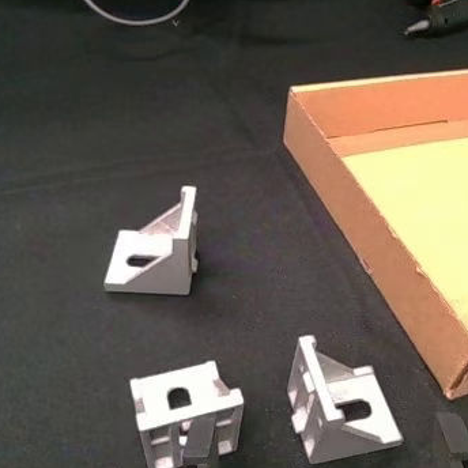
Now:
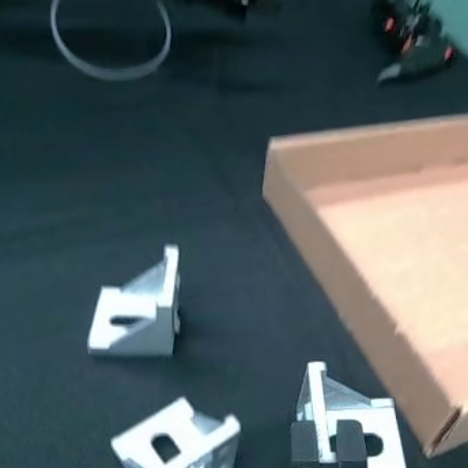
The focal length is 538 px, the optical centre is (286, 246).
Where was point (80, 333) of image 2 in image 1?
[97, 272]
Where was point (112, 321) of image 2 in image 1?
[129, 261]
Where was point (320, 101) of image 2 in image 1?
[344, 53]
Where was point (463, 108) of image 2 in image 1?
out of view
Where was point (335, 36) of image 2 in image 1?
out of view
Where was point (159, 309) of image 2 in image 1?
[174, 243]
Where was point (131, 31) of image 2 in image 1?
out of view
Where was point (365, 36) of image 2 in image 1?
out of view
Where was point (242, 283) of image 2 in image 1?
[261, 227]
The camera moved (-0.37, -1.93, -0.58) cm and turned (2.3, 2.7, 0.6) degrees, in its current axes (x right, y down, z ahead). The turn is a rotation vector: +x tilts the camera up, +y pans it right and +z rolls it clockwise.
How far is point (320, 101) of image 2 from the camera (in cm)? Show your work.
In image 1: (344, 53)
Lens distortion: small
Corrected for the turn = (344, 53) rotated by (-2.3, -2.7, -0.6) degrees = (316, 77)
Disparity in y = 77 - 101 = -24 px
Pixels from centre = 77 - 246 = -169 px
Depth = (focal length · move down - pixels from centre · move ahead) / disparity = (538 · (-1.93) - (-169) · (-0.58)) / (-24) = (-1038.34 - 98.02) / (-24) = -1136.36 / (-24) = 47.3 cm
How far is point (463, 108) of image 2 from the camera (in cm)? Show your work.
In image 1: out of view, so can't triangulate
Depth ≈ 50.1 cm
